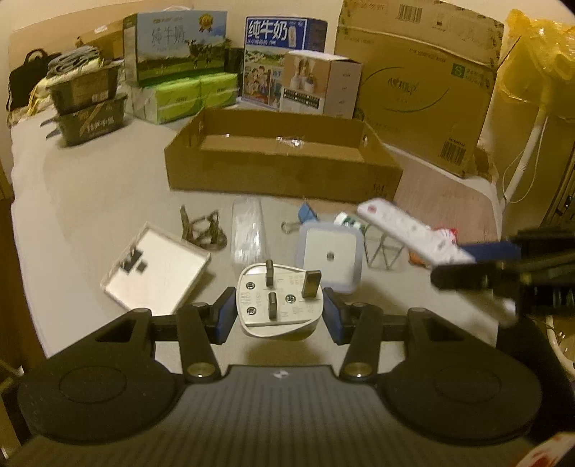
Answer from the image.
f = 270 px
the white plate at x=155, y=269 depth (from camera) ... 9 inches.
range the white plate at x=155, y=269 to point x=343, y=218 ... 8 inches.
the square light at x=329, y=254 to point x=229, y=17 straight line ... 70 inches.
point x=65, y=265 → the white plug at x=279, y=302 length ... 11 inches.
